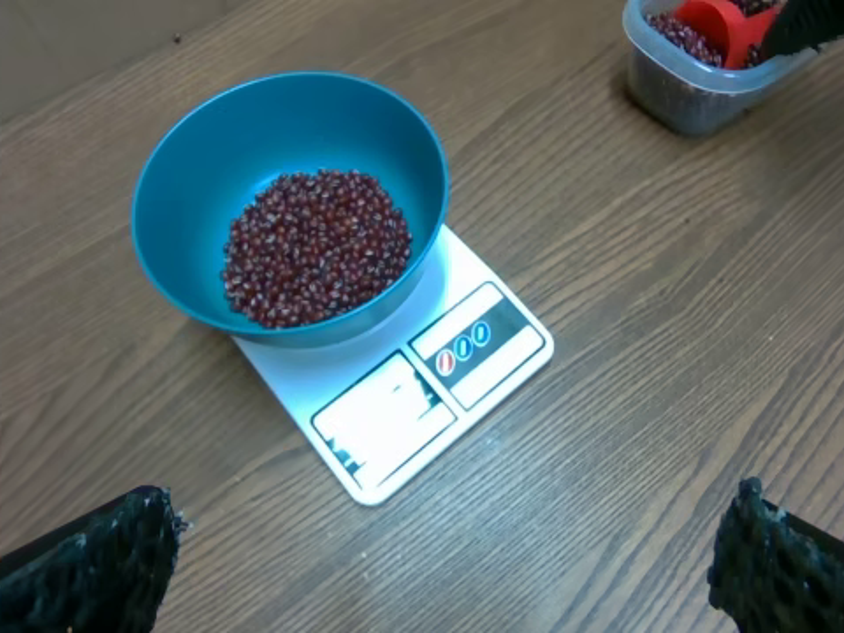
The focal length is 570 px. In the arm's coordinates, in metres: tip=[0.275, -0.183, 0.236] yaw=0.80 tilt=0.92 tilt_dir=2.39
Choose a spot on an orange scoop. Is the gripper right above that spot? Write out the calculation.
Orange scoop: at (720, 29)
Spot straight below the gripper: (458, 578)
Gap right in the picture ≈ 0.181 m
Gap up in the picture ≈ 0.347 m
Picture right, in the arm's axes = (cos(yaw), sin(yaw)) = (cos(0.80), sin(0.80)) = (0.697, 0.717)
Picture up, in the arm's axes = (-sin(yaw), cos(yaw)) = (-0.717, 0.697)
Move = gap right · picture right + gap up · picture up = 0.181 · (0.697, 0.717) + 0.347 · (-0.717, 0.697) = (-0.123, 0.372) m
New position = tip + move = (0.275, -0.183) + (-0.123, 0.372) = (0.152, 0.189) m
Length of the move = √((-0.123)² + 0.372²) = 0.392 m
Lined up (within 0.02 m)? 0.392 ≥ 0.02, so no
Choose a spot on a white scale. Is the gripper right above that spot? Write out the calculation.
White scale: at (387, 392)
Spot straight below the gripper: (458, 578)
Gap right in the picture ≈ -0.042 m
Gap up in the picture ≈ 0.100 m
Picture right, in the arm's axes = (cos(yaw), sin(yaw)) = (cos(0.80), sin(0.80)) = (0.697, 0.717)
Picture up, in the arm's axes = (-sin(yaw), cos(yaw)) = (-0.717, 0.697)
Move = gap right · picture right + gap up · picture up = -0.042 · (0.697, 0.717) + 0.100 · (-0.717, 0.697) = (-0.101, 0.040) m
New position = tip + move = (0.275, -0.183) + (-0.101, 0.040) = (0.174, -0.143) m
Length of the move = √((-0.101)² + 0.040²) = 0.109 m
Lined up (within 0.02 m)? 0.109 ≥ 0.02, so no
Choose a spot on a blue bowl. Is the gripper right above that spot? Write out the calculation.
Blue bowl: at (301, 122)
Spot straight below the gripper: (458, 578)
Gap right in the picture ≈ -0.099 m
Gap up in the picture ≈ 0.257 m
Picture right, in the arm's axes = (cos(yaw), sin(yaw)) = (cos(0.80), sin(0.80)) = (0.697, 0.717)
Picture up, in the arm's axes = (-sin(yaw), cos(yaw)) = (-0.717, 0.697)
Move = gap right · picture right + gap up · picture up = -0.099 · (0.697, 0.717) + 0.257 · (-0.717, 0.697) = (-0.253, 0.108) m
New position = tip + move = (0.275, -0.183) + (-0.253, 0.108) = (0.022, -0.075) m
Length of the move = √((-0.253)² + 0.108²) = 0.275 m
Lined up (within 0.02 m)? 0.275 ≥ 0.02, so no
